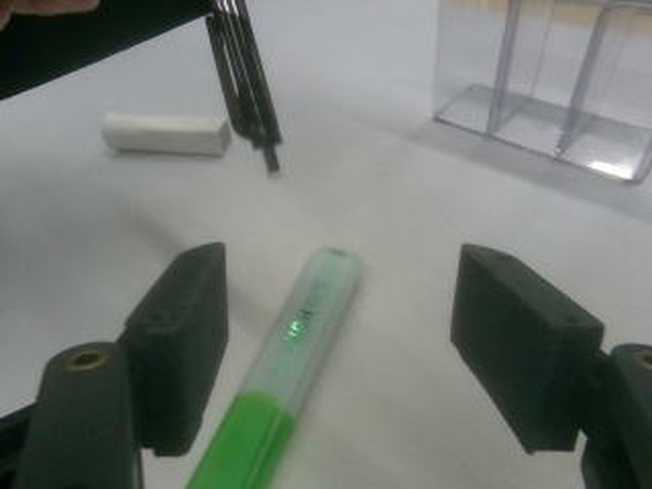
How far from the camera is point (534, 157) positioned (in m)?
0.266

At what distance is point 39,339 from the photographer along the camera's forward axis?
0.204 meters

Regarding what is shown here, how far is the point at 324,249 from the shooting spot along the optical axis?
21.0 cm

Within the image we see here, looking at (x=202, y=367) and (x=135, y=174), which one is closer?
(x=202, y=367)

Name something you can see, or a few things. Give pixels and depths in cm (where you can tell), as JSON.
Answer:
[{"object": "clear plastic organizer", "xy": [583, 82]}, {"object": "green highlighter", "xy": [294, 353], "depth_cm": 17.2}]

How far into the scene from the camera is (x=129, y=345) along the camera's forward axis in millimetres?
67

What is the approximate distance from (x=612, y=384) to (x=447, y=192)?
19.3 centimetres

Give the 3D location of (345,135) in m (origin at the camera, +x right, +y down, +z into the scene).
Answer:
(0.013, -0.074, 0.301)

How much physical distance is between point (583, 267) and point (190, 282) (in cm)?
18.9

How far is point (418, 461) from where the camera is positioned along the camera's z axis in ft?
0.509

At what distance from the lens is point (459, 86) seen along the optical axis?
10.82 inches

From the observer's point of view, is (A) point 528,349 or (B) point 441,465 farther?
(B) point 441,465

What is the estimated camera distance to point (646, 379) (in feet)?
0.208

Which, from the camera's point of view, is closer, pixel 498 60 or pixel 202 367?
pixel 202 367

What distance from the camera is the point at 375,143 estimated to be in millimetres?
291

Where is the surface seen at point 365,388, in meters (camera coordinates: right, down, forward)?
(0.015, 0.056, 0.175)

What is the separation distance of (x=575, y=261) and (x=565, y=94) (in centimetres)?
9.0

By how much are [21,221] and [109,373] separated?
26.6 cm
